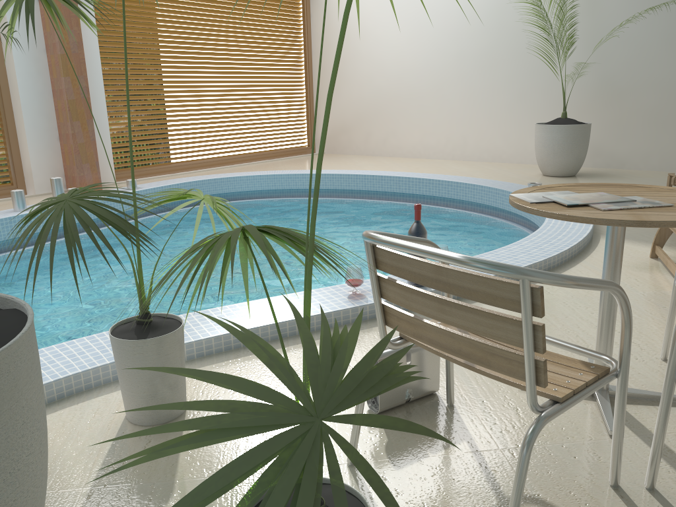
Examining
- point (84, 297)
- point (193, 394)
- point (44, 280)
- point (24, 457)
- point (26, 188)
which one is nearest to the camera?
point (24, 457)

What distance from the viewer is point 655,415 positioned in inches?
78.1

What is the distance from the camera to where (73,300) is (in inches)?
160

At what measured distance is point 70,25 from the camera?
6.64 m

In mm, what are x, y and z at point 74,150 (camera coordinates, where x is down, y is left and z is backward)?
(-1215, 3094, -6885)

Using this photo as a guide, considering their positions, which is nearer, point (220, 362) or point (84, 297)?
point (220, 362)

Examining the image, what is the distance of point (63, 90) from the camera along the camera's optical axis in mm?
6710

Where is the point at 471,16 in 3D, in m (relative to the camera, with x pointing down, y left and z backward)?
(-3.50, -1.97, -8.63)

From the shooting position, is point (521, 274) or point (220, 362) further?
point (220, 362)

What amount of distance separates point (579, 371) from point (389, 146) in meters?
8.75

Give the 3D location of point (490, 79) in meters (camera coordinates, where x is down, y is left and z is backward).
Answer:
(-2.57, -2.26, -8.66)

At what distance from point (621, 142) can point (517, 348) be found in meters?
7.09

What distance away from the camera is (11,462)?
1.11 m

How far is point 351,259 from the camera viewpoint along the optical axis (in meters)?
4.87

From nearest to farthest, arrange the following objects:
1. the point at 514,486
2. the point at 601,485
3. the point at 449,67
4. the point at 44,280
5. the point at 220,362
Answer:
1. the point at 514,486
2. the point at 601,485
3. the point at 220,362
4. the point at 44,280
5. the point at 449,67

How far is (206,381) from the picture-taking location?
72cm

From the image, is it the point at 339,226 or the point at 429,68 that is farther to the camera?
the point at 429,68

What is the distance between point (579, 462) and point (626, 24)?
23.9 feet

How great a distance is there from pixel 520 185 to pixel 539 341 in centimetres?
529

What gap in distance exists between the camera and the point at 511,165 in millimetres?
8534

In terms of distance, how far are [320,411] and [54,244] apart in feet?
3.69

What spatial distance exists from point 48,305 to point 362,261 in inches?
92.2

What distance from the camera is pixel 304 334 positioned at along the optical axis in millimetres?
779
